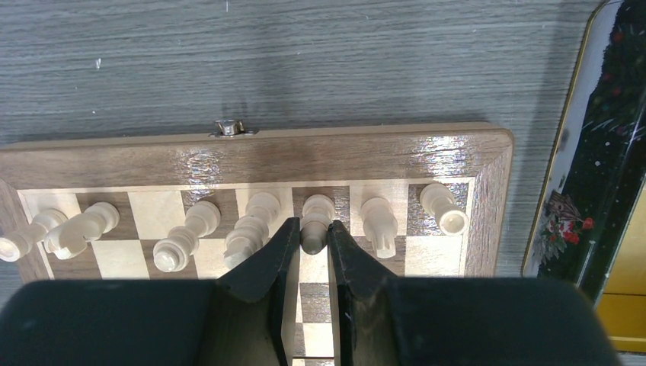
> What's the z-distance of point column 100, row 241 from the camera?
Approximately 19.2cm.
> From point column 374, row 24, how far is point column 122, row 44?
Around 13.6cm.
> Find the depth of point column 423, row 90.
Roughly 17.9cm from the viewpoint.
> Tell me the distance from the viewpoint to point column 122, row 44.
Somewhere near 17.8cm.
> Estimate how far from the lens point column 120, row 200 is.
Roughly 18.3cm from the viewpoint.
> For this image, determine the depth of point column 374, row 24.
I'd say 16.9cm.
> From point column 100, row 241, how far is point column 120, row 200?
Roughly 3.2cm in a straight line.
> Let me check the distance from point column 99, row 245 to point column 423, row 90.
My estimate is 20.7cm.
